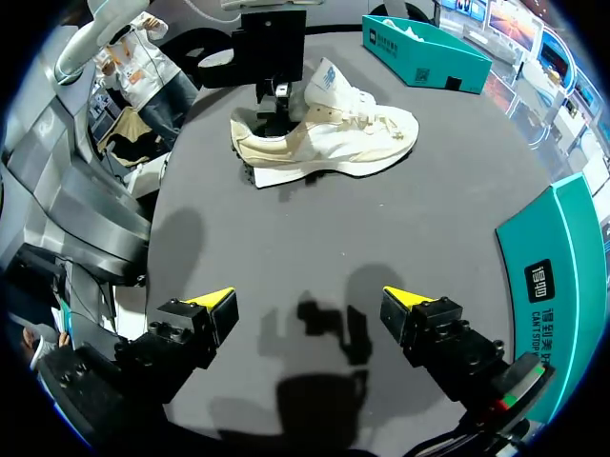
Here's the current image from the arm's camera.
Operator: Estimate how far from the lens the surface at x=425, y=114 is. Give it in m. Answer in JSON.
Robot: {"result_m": 0.341}
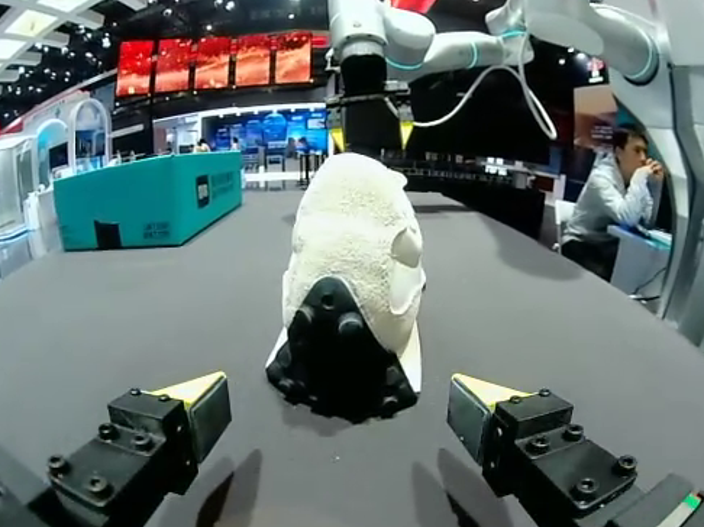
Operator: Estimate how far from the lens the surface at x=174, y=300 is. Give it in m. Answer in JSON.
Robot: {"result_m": 0.262}
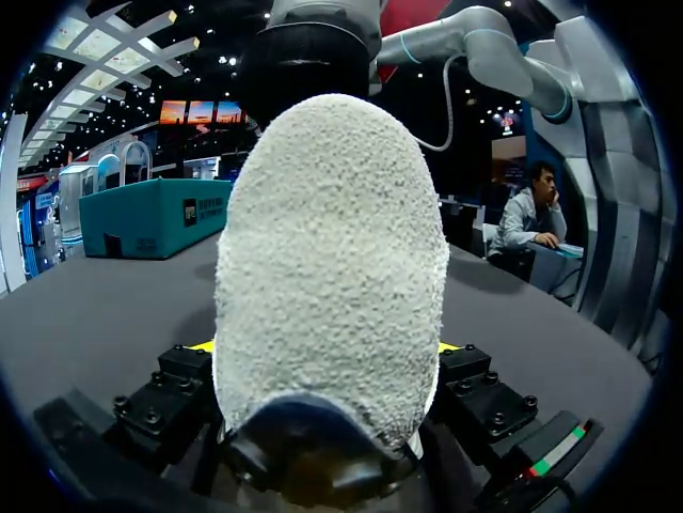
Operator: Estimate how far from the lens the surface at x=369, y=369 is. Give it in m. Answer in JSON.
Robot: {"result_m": 0.049}
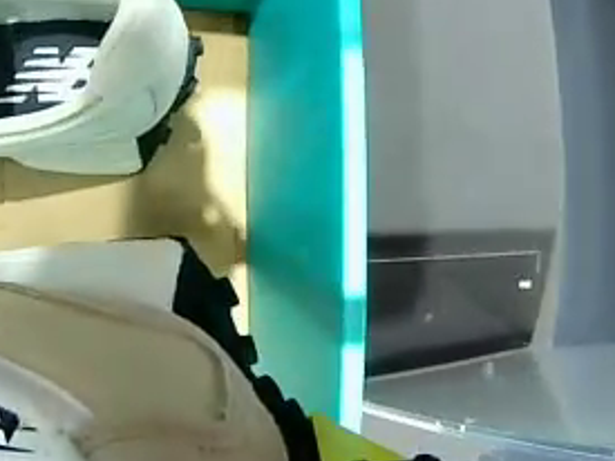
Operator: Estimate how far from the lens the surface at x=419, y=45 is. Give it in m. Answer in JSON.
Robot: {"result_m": 0.321}
